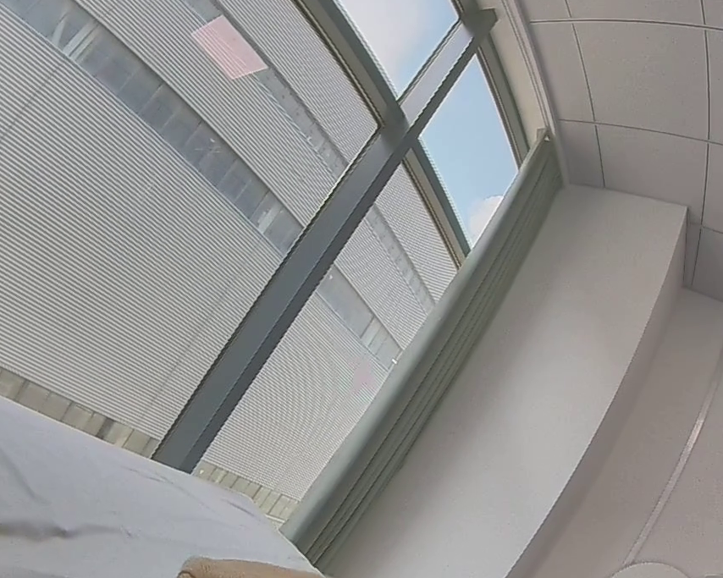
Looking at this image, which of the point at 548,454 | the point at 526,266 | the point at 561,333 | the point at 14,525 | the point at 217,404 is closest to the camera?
the point at 14,525

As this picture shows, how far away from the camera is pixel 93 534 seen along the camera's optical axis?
0.58 m

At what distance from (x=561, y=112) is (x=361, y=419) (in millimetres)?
2016

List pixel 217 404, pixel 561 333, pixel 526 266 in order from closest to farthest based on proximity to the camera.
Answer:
1. pixel 217 404
2. pixel 561 333
3. pixel 526 266

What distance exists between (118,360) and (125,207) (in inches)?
19.21

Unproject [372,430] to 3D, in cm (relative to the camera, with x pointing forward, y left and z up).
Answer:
(194.2, -6.3, -62.8)

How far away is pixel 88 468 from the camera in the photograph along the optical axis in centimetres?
82.8

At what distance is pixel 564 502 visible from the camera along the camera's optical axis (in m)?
1.96

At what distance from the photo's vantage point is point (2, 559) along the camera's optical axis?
0.36 meters

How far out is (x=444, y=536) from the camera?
188.0 cm

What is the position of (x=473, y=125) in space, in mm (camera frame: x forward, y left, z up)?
(2384, -606, 865)

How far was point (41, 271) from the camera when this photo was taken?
1023 mm

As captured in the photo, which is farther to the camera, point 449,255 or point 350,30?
point 449,255

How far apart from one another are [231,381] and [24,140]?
1012 mm

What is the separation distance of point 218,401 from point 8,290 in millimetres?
793

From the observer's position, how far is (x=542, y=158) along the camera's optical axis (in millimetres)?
2619

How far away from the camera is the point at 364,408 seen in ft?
6.93

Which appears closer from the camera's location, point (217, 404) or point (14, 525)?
point (14, 525)

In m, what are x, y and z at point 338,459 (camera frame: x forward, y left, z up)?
(1.899, 0.085, -0.760)

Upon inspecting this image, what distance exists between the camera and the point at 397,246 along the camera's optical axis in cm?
205.4

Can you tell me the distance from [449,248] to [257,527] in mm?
1679

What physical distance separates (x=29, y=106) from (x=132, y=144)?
0.31 metres

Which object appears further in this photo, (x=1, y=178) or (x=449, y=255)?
(x=449, y=255)
